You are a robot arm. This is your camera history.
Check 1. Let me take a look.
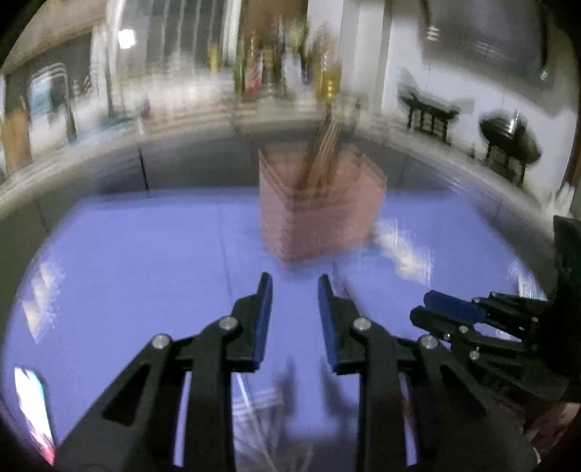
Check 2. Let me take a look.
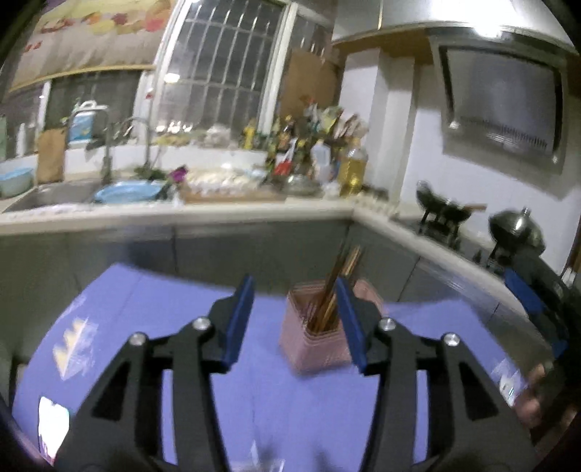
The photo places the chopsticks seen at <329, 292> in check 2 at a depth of 37.0 cm.
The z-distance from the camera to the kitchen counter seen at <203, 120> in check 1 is 56.5 cm.
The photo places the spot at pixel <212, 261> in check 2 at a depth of 71.8 cm.
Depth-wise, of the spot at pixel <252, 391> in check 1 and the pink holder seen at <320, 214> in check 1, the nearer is the spot at pixel <252, 391> in check 1.
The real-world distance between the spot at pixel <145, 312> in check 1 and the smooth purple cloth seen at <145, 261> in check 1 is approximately 8.6 cm.
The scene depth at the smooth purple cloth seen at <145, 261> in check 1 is 26.8 cm.
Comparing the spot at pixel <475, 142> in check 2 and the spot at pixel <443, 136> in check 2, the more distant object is the spot at pixel <443, 136> in check 2.
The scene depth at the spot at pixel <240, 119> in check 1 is 64.1 cm.
